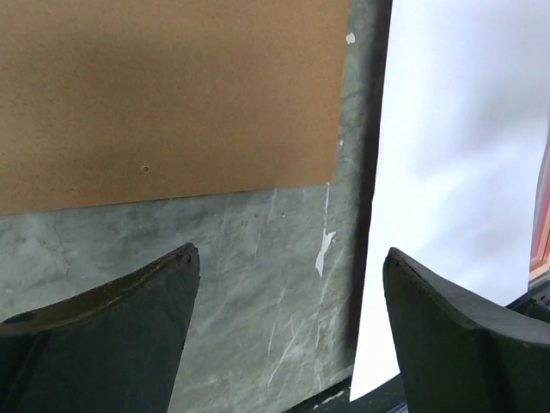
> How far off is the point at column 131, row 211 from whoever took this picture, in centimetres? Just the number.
17.4
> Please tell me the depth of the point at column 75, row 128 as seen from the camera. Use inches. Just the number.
6.0
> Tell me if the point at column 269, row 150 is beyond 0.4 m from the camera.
no
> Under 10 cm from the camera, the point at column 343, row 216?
no
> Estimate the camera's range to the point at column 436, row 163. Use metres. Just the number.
0.284
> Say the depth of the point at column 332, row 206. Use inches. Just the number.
9.5
